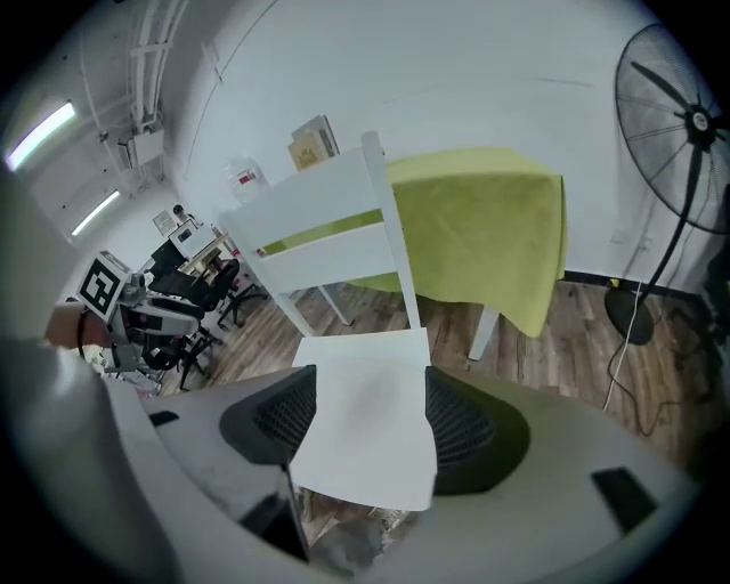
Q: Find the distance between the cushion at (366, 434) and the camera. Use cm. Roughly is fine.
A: 28 cm
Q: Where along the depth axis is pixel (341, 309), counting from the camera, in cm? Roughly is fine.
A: 102 cm
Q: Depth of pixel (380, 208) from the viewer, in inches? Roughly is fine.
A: 10 in
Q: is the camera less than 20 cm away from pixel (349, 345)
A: no
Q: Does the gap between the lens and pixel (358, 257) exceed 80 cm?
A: no
